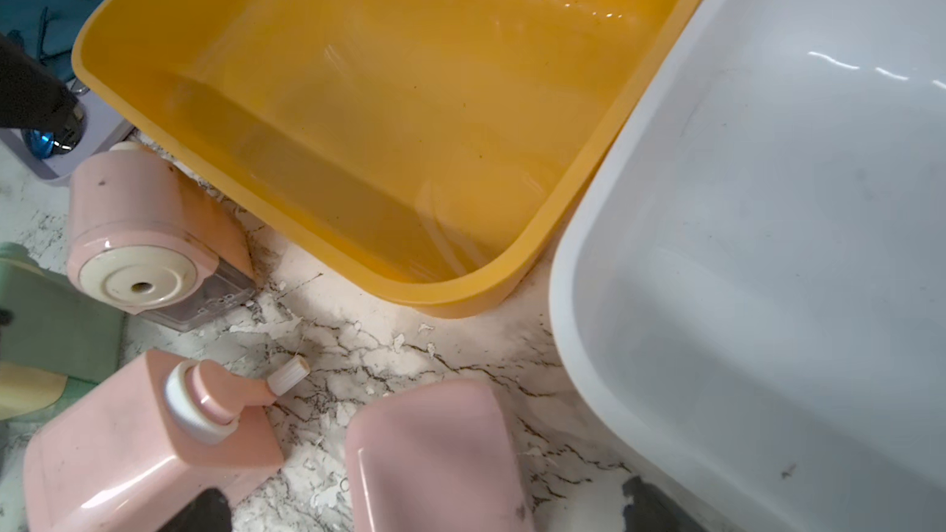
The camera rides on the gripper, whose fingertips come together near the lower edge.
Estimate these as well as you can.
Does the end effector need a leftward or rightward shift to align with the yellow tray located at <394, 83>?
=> left
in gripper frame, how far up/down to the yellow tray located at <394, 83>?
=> up 0.075 meters
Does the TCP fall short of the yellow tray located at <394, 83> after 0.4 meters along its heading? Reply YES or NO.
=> NO
